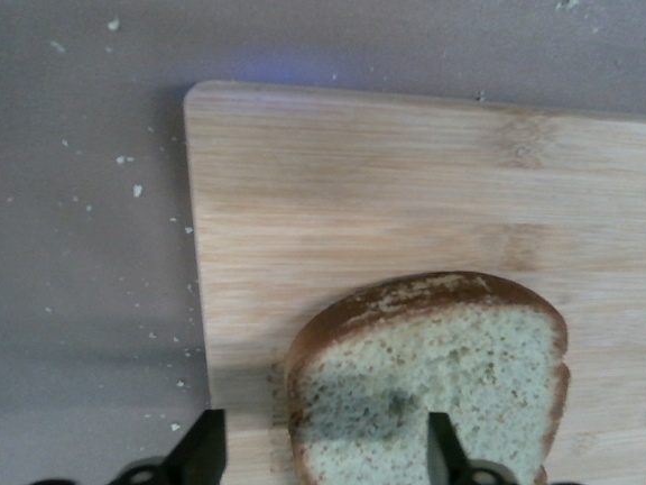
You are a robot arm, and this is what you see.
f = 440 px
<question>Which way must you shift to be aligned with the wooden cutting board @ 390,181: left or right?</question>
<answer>It's right for the wooden cutting board @ 390,181.</answer>
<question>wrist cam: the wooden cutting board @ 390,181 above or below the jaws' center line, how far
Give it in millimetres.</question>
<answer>90 mm up in the wrist view.</answer>
